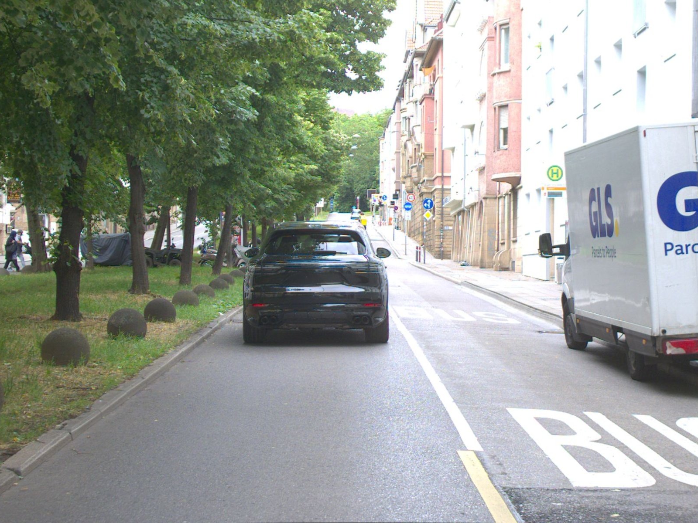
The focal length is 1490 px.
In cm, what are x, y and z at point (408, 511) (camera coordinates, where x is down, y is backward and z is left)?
(143, -862, -34)

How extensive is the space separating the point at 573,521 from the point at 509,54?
173ft

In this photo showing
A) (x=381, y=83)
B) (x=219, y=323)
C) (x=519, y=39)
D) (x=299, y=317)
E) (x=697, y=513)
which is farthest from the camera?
(x=519, y=39)

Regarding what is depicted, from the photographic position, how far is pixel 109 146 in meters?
20.1

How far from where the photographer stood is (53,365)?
15052mm

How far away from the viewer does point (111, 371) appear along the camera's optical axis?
592 inches

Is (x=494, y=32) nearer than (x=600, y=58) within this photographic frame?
No

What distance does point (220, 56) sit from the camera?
19.7 meters

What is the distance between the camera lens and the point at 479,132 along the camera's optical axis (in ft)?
243

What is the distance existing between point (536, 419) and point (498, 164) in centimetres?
5385

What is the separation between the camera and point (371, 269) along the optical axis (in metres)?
19.1

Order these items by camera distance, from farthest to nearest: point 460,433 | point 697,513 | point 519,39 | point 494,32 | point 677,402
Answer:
point 494,32 → point 519,39 → point 677,402 → point 460,433 → point 697,513

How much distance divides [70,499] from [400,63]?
26.7 metres

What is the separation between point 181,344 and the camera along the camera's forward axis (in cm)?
1857

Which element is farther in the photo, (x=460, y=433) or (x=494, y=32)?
(x=494, y=32)

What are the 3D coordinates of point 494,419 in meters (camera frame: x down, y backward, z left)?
(1.35, -12.88, -1.26)

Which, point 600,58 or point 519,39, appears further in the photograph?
point 519,39

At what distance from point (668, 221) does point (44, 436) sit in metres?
7.05

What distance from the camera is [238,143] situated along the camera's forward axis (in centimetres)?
3008

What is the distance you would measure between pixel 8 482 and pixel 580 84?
3679 cm

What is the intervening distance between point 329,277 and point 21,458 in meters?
9.67

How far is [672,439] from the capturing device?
39.9ft

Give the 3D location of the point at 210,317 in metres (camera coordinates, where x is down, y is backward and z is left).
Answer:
(0.89, -24.14, 2.23)
